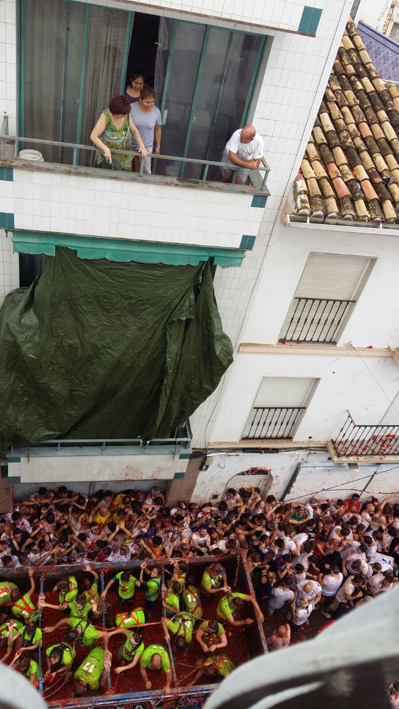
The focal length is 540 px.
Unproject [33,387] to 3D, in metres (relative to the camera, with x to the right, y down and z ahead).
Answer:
(-2.85, 0.58, 9.38)

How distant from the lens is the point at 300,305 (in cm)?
1084

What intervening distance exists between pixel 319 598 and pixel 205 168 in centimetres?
964

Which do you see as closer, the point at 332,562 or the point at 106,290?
the point at 106,290

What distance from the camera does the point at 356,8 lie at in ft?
46.9

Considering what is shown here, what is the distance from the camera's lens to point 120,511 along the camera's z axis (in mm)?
12852

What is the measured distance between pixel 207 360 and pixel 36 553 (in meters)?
5.74

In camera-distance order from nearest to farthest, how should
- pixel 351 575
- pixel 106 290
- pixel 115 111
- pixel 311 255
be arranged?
pixel 115 111
pixel 106 290
pixel 311 255
pixel 351 575

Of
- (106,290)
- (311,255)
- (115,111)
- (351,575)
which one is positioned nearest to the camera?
(115,111)

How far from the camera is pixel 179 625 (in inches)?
426

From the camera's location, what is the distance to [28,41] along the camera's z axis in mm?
6957

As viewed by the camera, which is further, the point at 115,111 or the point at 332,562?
the point at 332,562

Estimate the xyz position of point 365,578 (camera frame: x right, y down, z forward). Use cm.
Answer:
(407, 549, 1330)

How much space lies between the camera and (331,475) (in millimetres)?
14352

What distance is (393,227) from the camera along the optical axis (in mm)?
9188

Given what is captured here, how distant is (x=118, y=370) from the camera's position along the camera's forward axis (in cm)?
949

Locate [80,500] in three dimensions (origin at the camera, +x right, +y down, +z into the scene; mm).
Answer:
(-2773, 3405, 12719)

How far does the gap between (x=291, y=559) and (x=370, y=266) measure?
23.2 ft

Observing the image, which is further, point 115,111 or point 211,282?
point 211,282

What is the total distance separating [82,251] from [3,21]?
116 inches

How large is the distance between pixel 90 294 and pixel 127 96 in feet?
9.46

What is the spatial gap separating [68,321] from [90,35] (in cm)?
403

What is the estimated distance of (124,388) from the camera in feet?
32.1
